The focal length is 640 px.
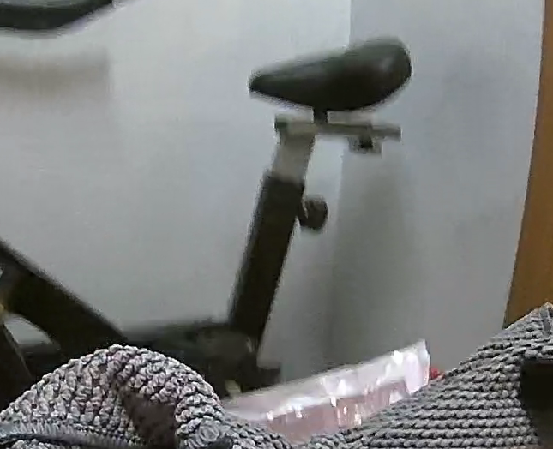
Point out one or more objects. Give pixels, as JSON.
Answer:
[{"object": "grey knitted cloth", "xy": [452, 437]}]

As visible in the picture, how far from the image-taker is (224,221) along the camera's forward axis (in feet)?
4.095

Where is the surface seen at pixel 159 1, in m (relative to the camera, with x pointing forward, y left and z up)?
(1.111, 0.203, 0.411)

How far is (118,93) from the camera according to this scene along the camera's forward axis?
44.15 inches

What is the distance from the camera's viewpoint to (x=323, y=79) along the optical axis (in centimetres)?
85.1

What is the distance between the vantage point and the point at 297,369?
1379 millimetres

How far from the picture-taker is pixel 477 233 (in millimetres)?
936

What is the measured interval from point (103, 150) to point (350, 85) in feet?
1.645

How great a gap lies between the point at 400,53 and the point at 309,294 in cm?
64.2

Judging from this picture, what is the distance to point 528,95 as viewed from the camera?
2.688 feet

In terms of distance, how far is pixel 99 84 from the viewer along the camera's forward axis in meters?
1.104

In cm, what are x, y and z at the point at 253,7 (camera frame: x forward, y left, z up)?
(117.4, 3.6, 41.3)

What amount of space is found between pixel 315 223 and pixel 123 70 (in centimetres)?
44.7

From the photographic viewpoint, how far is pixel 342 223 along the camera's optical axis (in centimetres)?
132.1

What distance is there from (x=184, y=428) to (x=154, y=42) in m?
1.079

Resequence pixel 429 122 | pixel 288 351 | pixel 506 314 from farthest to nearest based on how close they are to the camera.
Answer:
pixel 288 351 → pixel 429 122 → pixel 506 314

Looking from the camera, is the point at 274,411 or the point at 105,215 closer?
the point at 274,411

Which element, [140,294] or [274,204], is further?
[140,294]
